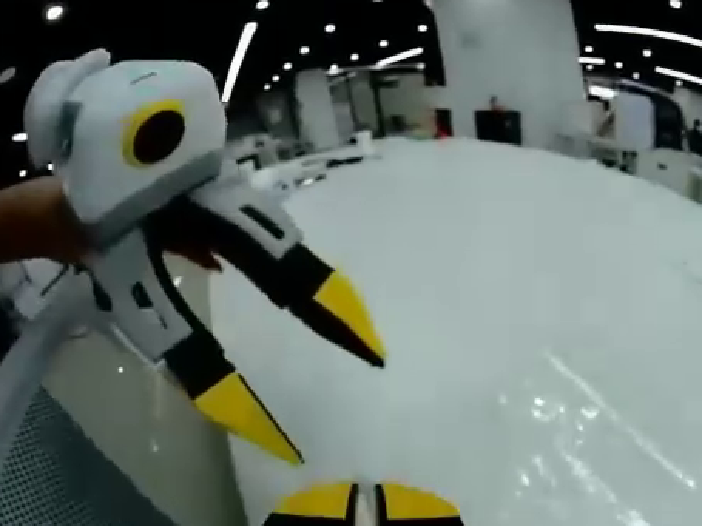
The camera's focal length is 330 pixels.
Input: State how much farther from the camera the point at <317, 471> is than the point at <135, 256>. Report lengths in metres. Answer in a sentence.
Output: From the viewpoint, the point at <317, 471> is farther than the point at <135, 256> by approximately 0.060 m.
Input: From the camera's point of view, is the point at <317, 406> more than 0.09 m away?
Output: yes
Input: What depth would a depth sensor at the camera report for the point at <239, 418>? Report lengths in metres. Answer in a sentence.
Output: From the viewpoint of this photo, the point at <239, 418> is 0.109 m away.
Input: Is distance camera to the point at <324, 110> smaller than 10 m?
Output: yes
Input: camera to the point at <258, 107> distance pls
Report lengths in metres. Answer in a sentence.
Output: The point at <258, 107> has a depth from the camera of 4.911 m.
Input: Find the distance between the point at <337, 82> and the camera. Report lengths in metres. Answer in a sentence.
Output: The camera sees the point at <337, 82> at a depth of 4.808 m.
